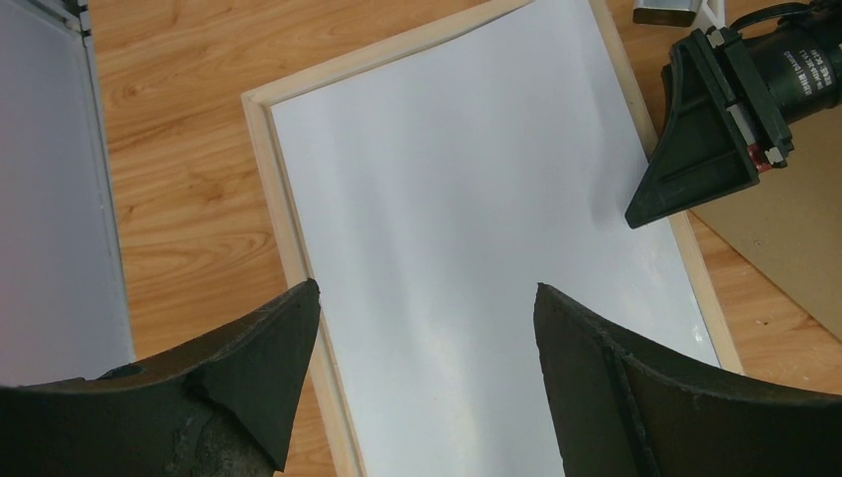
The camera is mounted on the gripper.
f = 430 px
If the camera rolled a full turn around its lens axis, which side of the image would the brown backing board at (775, 221) be on, right or left?
Right
Swinging the camera left or right would put the brown backing board at (775, 221) closer to the centre of view. Which is it?
Right
